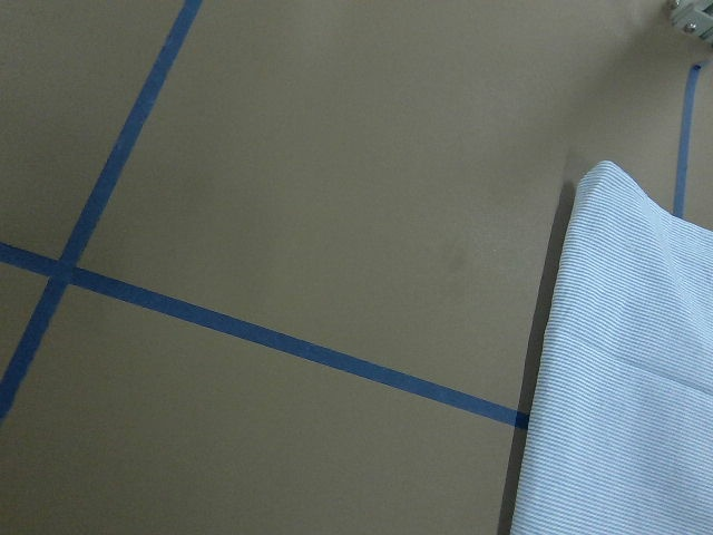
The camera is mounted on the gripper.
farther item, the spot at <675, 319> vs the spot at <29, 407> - the spot at <675, 319>
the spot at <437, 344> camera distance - 331 millimeters
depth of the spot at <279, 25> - 352 millimeters
